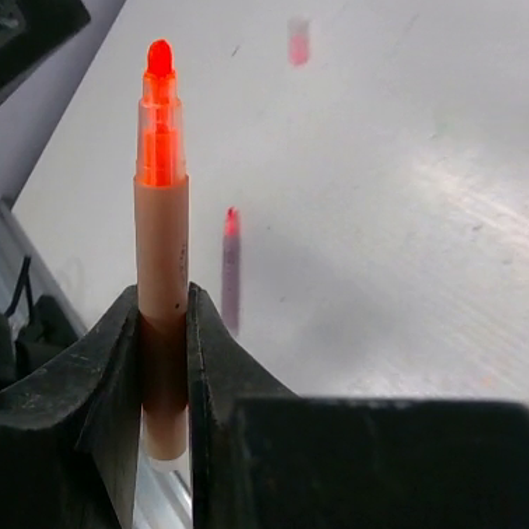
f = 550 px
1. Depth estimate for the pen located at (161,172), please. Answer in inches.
4.1
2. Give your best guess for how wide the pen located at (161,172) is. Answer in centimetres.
1.0
